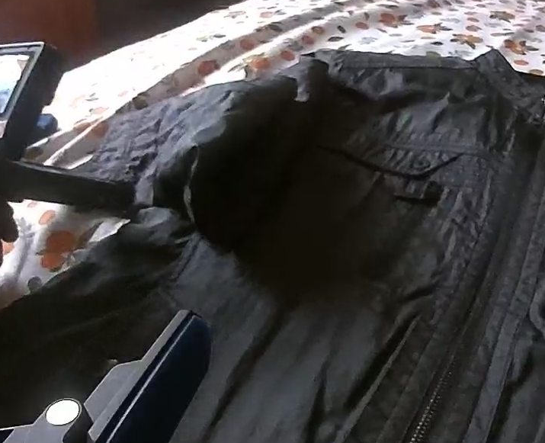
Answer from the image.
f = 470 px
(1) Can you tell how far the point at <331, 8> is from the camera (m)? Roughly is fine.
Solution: 0.72 m.
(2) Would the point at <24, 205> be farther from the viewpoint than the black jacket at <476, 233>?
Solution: Yes.
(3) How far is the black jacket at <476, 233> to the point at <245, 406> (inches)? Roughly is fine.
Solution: 7 in.
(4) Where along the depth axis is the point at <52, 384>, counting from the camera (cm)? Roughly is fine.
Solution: 24 cm.
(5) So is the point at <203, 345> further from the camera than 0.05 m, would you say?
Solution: Yes.
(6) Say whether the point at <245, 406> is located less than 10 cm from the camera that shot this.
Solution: No.
